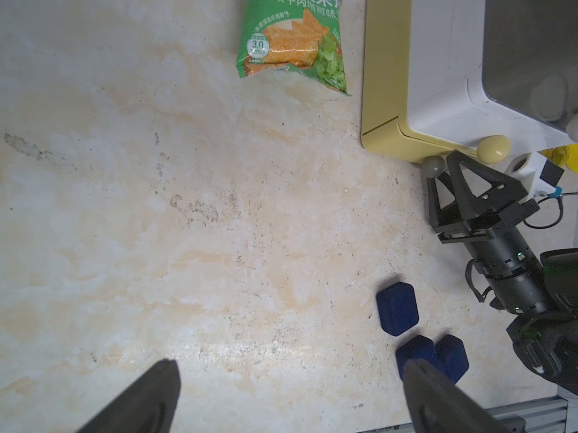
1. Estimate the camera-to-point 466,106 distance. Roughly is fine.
Approximately 22 cm.
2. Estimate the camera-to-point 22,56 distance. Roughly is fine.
Approximately 19 cm.
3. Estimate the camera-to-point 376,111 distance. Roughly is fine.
Approximately 31 cm.
